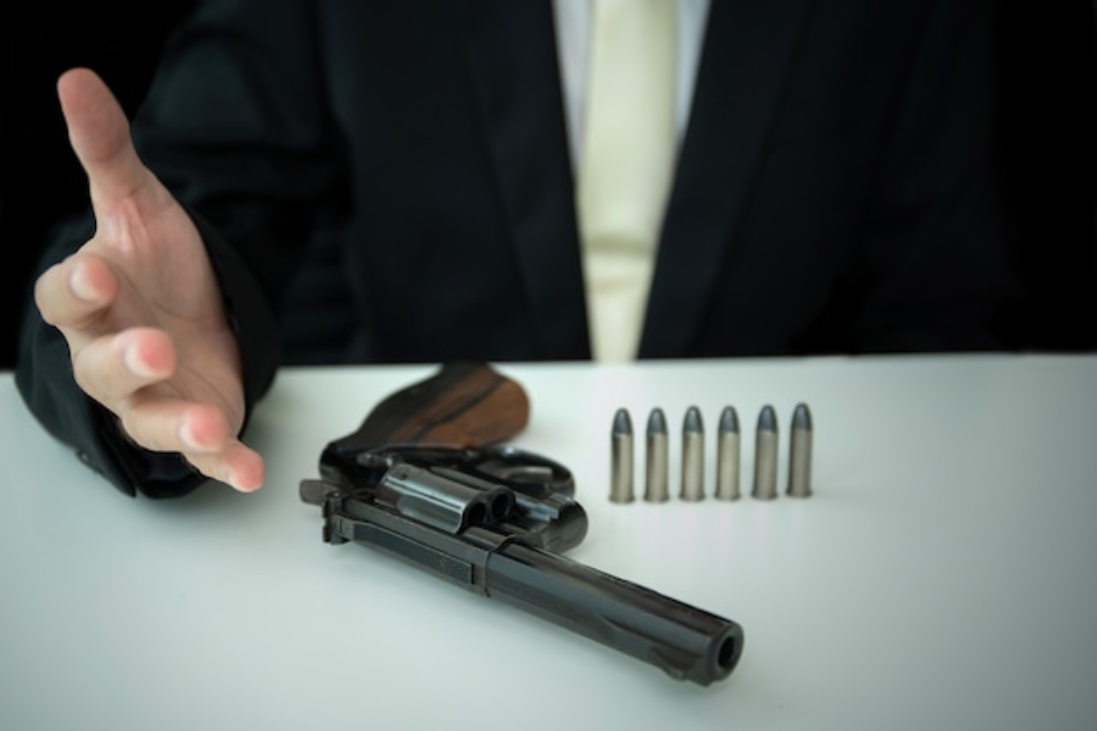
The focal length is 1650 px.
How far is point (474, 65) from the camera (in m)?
0.92
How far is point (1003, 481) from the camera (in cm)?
69.1
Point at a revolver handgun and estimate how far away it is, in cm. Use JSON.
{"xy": [500, 521], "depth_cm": 59.4}
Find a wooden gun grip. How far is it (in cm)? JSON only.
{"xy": [445, 412], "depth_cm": 68.7}
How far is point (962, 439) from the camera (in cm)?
73.6
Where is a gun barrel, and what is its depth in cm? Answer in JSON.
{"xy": [615, 612], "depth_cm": 52.6}
